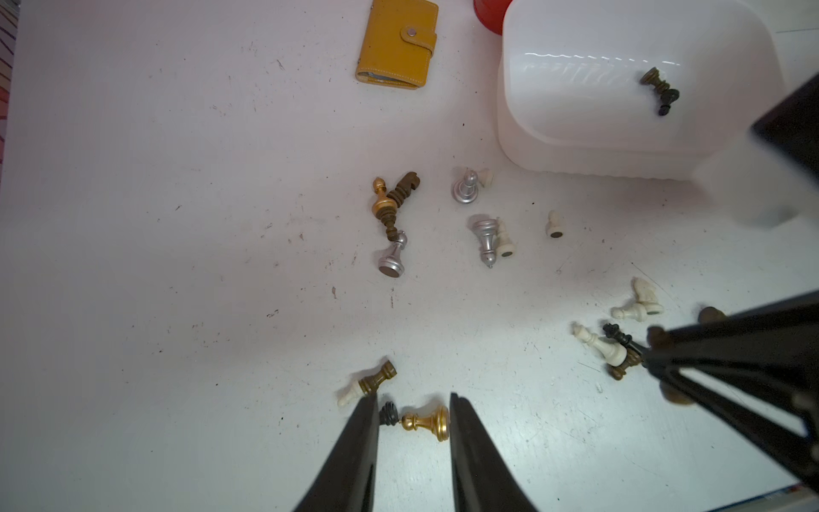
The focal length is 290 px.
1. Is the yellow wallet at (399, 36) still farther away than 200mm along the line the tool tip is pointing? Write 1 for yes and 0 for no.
1
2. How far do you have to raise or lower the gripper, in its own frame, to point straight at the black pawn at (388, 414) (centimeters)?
13.0cm down
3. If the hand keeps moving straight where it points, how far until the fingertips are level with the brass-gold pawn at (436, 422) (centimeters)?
8.8cm
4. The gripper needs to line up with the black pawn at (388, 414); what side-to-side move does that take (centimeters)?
1.8cm left
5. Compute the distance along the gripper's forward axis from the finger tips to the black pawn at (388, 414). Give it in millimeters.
91mm
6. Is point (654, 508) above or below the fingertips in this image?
below
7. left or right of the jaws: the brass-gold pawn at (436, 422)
right
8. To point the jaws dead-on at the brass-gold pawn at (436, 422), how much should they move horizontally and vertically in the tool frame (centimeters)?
2.1cm right and 13.4cm down
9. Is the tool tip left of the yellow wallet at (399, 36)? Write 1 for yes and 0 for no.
0
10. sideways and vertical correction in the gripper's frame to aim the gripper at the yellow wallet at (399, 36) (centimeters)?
1.3cm left and 14.5cm up
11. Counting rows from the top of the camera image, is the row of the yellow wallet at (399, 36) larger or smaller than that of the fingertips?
smaller
